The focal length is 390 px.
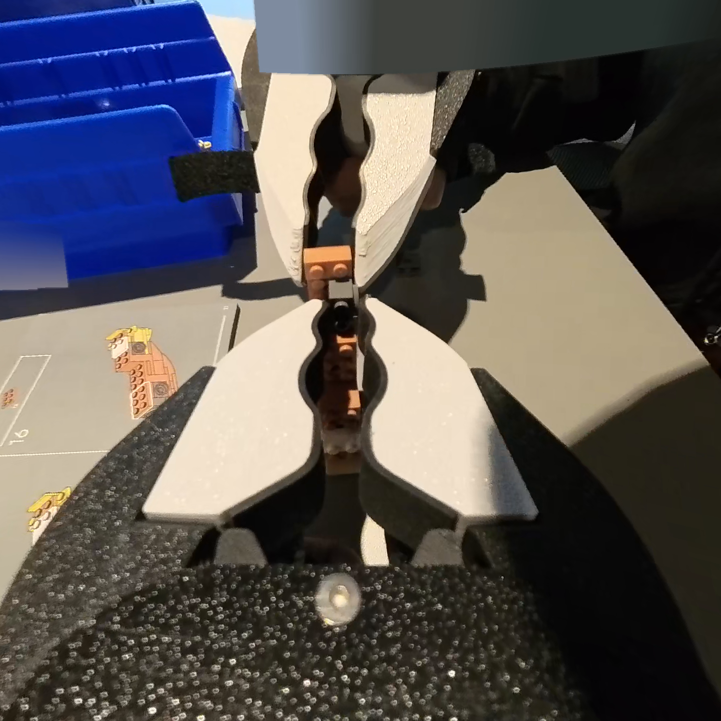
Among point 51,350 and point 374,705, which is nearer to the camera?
point 374,705

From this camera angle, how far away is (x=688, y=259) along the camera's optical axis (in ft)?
0.723

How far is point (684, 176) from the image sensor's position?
213 millimetres

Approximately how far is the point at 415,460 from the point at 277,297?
188mm

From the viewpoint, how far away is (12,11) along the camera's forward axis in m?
0.394

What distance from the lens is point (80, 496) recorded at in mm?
64

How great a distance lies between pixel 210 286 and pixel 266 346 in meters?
0.172

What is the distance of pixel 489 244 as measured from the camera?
0.864ft

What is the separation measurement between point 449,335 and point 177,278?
181 millimetres

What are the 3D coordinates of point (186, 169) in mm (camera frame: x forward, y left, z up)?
(187, 89, 98)

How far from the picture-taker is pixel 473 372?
95 mm

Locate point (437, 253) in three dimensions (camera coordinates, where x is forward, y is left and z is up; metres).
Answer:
(0.260, -0.051, 0.074)

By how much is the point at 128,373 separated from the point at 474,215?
0.251 metres

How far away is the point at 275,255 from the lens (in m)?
0.263

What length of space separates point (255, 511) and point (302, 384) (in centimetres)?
3.1

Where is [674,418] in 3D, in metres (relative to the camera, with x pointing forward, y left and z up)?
(0.191, -0.147, -0.026)

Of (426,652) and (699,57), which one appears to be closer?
(426,652)

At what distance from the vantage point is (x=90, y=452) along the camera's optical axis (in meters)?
0.182

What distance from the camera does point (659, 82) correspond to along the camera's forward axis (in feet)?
0.745

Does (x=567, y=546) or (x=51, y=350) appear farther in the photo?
(x=51, y=350)

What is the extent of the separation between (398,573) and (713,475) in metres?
0.190
